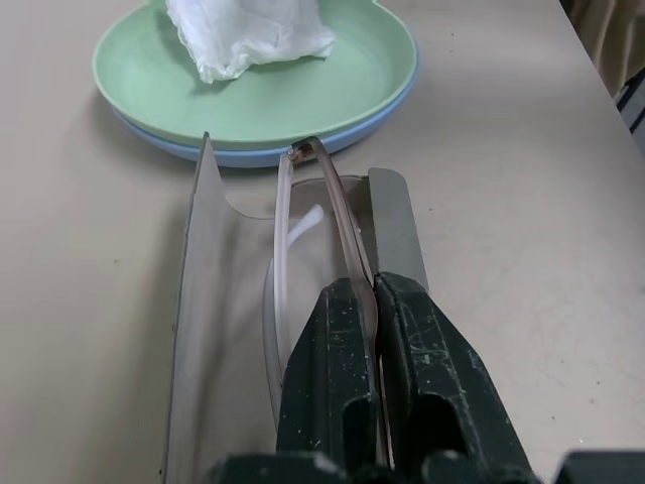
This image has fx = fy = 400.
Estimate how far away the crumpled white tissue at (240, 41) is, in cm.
24.9
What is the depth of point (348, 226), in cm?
11.6
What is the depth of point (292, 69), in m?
0.258
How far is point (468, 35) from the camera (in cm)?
27.5
